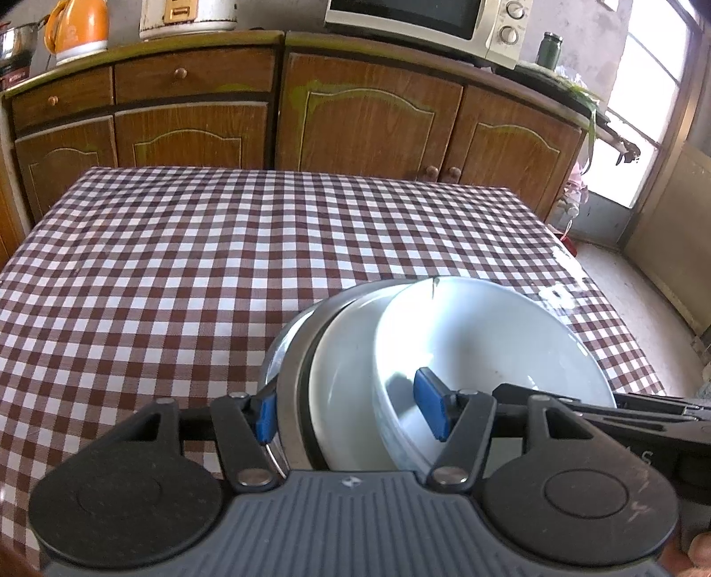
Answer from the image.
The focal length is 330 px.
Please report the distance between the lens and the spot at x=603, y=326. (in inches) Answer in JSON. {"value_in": 14.8}
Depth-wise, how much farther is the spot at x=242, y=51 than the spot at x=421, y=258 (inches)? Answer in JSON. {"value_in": 2.9}
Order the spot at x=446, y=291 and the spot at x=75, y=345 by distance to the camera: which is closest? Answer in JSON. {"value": "spot at x=446, y=291"}
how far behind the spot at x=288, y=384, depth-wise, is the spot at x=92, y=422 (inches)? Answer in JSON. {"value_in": 2.6}
